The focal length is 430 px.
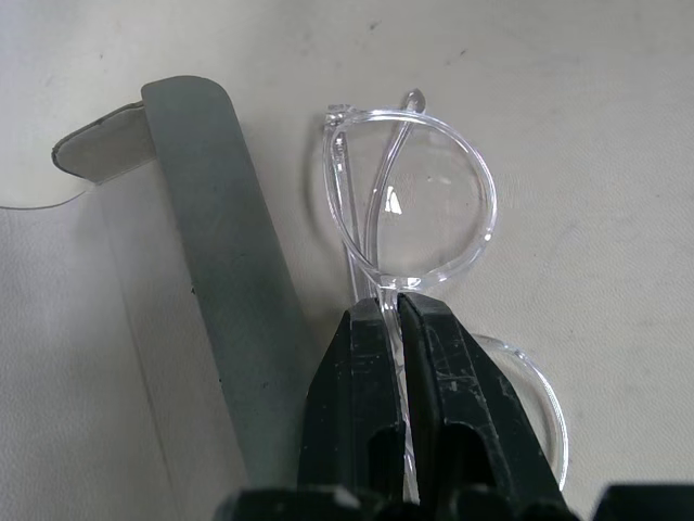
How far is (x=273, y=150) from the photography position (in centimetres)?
12.8

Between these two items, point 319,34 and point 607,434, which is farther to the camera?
point 319,34

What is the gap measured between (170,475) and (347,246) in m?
0.079

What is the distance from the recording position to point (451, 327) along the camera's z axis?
0.081m

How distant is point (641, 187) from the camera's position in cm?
10.8

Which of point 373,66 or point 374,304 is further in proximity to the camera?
point 373,66

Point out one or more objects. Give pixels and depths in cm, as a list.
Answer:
- grey case (234, 303): 9.7 cm

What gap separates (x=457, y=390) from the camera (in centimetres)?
6.4

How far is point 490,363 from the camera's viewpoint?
7.0 centimetres

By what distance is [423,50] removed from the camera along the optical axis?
0.125m

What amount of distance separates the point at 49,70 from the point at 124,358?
106 mm

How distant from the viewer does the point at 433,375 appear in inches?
2.63

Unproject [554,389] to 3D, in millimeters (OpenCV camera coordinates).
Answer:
(51, 31, 105)

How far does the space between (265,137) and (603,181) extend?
0.095 meters

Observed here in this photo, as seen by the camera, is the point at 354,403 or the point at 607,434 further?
the point at 607,434

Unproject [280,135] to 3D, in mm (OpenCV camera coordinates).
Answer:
(-20, -38, 128)

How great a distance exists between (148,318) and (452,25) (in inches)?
4.85

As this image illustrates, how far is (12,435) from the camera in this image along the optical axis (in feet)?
0.405
